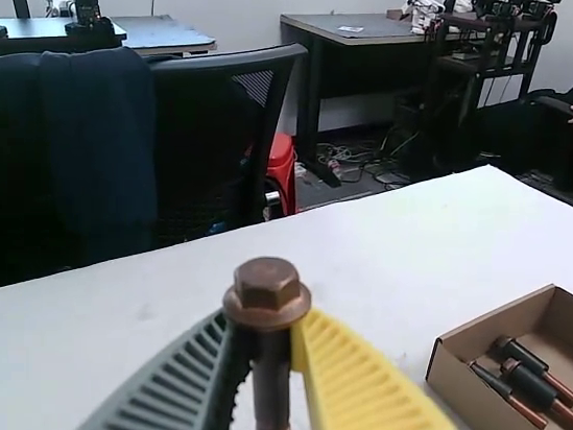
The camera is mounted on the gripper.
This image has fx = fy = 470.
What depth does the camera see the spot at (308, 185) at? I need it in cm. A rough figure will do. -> 248 centimetres.
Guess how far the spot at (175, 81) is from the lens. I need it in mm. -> 689 millimetres.
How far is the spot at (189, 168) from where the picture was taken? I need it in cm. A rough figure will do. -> 83 centimetres.
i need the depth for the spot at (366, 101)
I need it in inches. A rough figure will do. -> 119 inches.
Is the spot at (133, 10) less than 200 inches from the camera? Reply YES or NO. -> YES.
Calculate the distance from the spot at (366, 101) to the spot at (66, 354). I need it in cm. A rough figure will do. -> 281 centimetres.
